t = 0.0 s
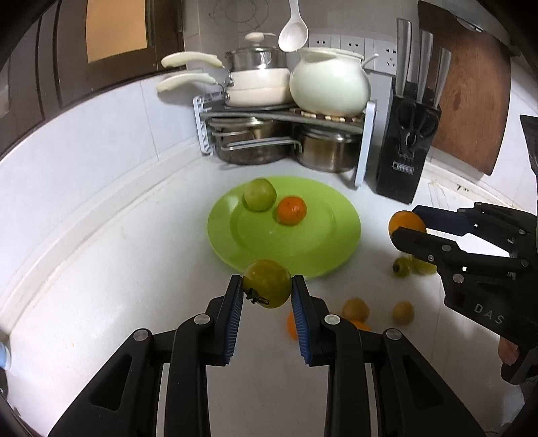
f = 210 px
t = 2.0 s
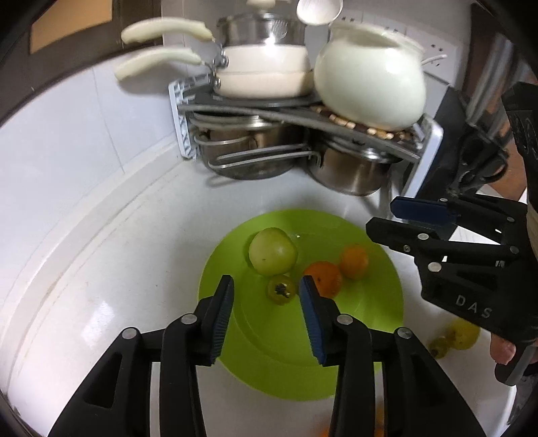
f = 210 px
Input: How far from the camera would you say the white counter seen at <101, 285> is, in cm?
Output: Depth: 20.5 centimeters.
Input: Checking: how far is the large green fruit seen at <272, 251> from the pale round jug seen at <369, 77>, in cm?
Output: I'd say 21.1 centimeters.
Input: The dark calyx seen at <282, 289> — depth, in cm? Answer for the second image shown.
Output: The dark calyx seen at <282, 289> sits about 19.0 centimeters away.
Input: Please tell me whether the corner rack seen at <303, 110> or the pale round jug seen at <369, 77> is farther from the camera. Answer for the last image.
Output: The corner rack is deeper.
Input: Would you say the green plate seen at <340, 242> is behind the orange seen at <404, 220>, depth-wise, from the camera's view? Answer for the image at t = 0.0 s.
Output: yes
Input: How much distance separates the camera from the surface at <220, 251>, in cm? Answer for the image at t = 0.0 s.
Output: Roughly 25.4 centimeters.
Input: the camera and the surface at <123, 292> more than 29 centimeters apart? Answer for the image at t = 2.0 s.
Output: no
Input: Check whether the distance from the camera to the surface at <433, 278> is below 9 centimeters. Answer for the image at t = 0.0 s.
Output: no
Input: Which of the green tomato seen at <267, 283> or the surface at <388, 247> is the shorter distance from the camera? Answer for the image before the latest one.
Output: The green tomato seen at <267, 283> is the nearer one.
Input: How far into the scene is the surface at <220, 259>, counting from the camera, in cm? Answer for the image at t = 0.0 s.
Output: That's 26.7 centimeters.
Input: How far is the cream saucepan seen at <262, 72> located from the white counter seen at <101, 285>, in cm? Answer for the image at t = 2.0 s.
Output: My estimate is 36.3 centimeters.
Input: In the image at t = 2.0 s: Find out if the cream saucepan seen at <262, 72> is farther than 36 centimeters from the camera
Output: no
